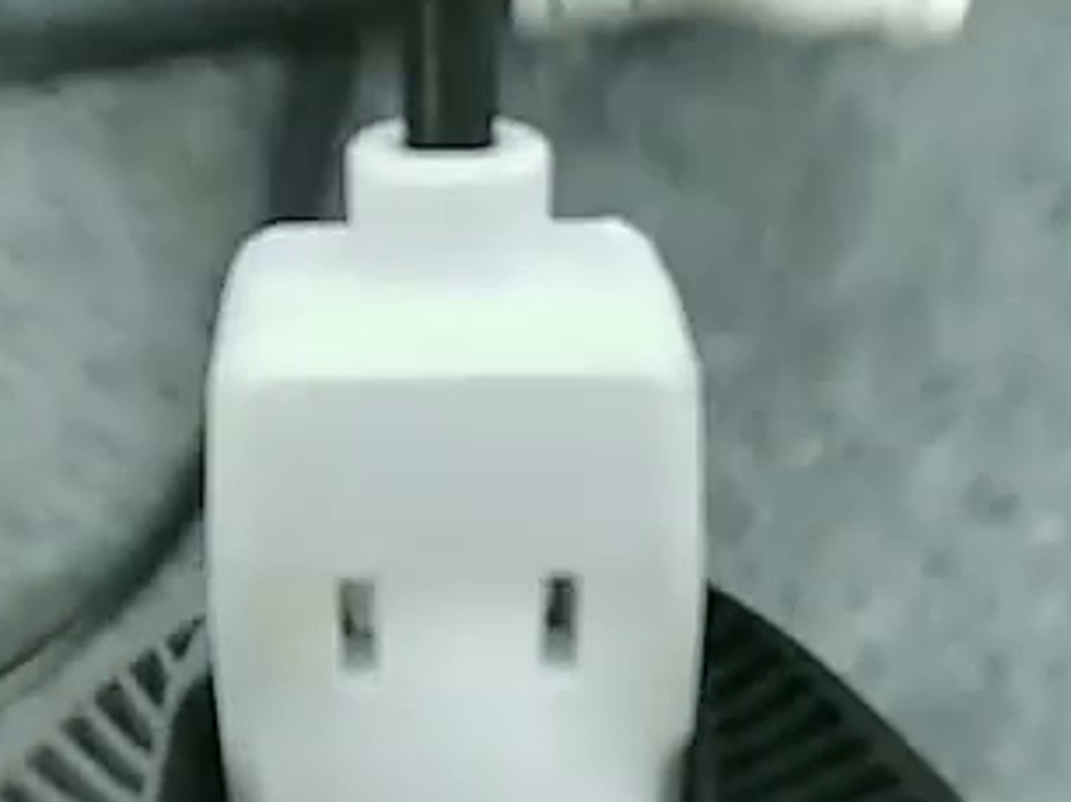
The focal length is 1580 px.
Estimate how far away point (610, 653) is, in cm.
10.1
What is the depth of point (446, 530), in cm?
9.8
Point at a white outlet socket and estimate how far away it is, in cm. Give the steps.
Location: (460, 457)
Edges: (208, 551), (705, 551)
Span in pixels = 705 − 208 = 497 px
Physical span ≈ 3.1 cm
Depth = focal length × physical span / span in pixels = 1580 × 3.1 / 497 = 9.9 cm
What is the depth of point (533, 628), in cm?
10.0
